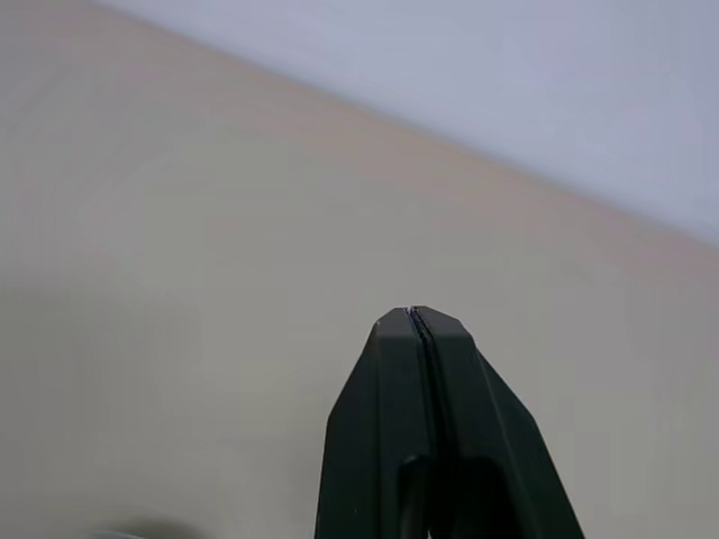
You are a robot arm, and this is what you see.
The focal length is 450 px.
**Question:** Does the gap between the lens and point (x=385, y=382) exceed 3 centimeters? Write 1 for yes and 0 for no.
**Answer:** 1

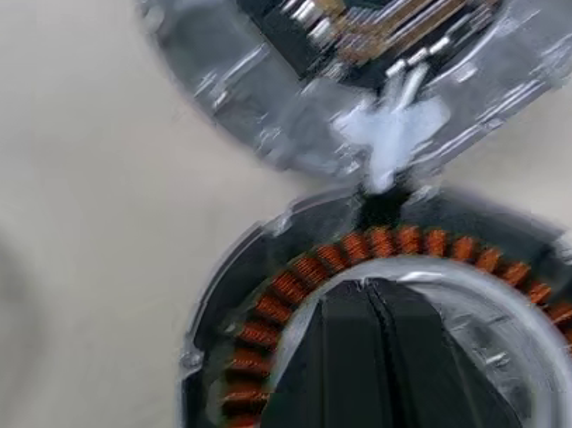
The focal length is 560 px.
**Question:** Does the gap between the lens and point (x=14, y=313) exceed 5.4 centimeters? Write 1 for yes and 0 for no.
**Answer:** 1

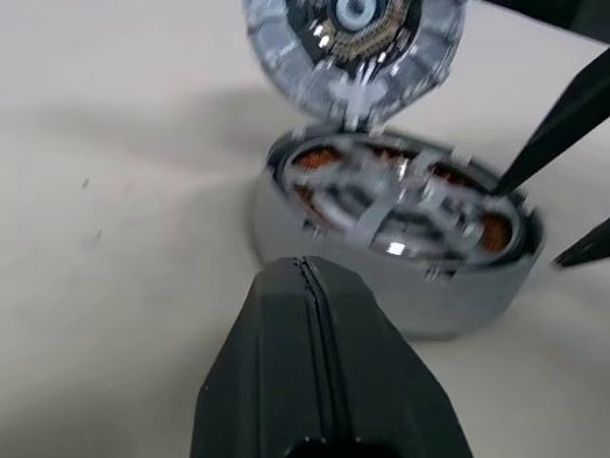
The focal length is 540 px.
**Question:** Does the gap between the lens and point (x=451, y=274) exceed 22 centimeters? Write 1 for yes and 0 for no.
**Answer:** 0

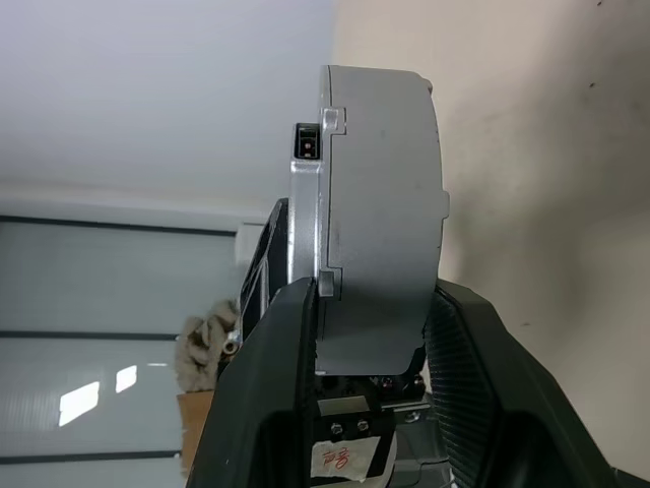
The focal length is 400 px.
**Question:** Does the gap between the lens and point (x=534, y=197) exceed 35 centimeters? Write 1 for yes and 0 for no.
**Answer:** 0

